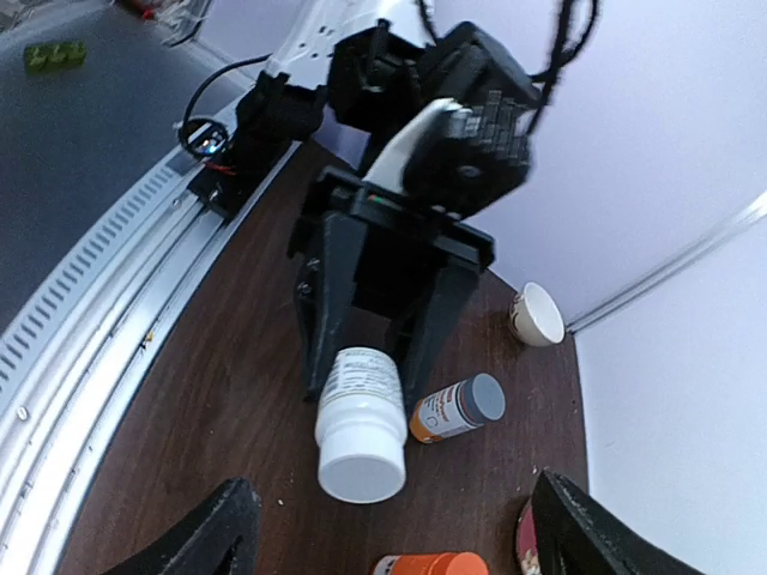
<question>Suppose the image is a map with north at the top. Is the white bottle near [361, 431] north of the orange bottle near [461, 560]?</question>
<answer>yes</answer>
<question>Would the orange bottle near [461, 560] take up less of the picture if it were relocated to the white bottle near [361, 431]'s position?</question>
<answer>no</answer>
